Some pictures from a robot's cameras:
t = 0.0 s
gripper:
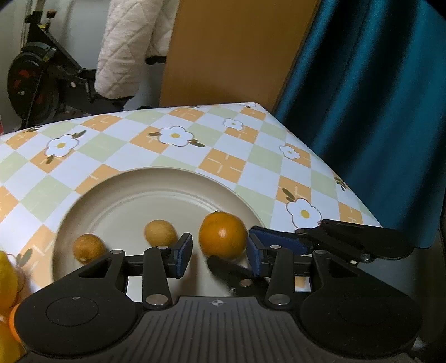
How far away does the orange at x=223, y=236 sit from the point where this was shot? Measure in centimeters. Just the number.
15.8
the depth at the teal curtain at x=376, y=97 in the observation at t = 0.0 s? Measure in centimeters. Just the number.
33.3
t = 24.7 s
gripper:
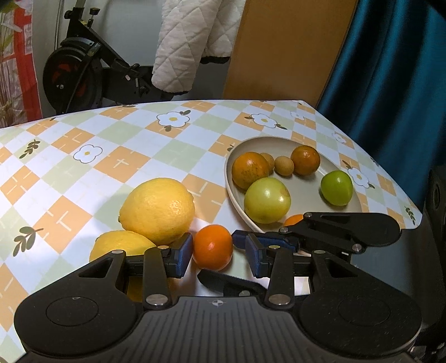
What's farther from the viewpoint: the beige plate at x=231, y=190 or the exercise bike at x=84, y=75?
exercise bike
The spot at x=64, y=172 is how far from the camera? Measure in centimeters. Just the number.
21.6
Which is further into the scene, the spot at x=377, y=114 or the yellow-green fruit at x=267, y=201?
spot at x=377, y=114
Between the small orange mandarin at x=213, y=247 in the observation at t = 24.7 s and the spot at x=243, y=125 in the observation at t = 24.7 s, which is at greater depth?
spot at x=243, y=125 in the observation at t = 24.7 s
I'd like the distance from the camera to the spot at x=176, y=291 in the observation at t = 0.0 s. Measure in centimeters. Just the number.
16.0
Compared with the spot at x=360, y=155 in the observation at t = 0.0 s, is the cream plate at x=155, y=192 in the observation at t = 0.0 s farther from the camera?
No
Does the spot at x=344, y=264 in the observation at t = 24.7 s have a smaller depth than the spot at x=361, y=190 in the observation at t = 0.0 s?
Yes
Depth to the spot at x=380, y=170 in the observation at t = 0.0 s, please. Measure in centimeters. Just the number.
37.9
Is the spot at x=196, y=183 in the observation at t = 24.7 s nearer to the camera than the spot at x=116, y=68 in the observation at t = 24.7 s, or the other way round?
spot at x=196, y=183 in the observation at t = 24.7 s
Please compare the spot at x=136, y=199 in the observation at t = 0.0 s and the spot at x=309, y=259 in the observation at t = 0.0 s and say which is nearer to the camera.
spot at x=309, y=259 in the observation at t = 0.0 s
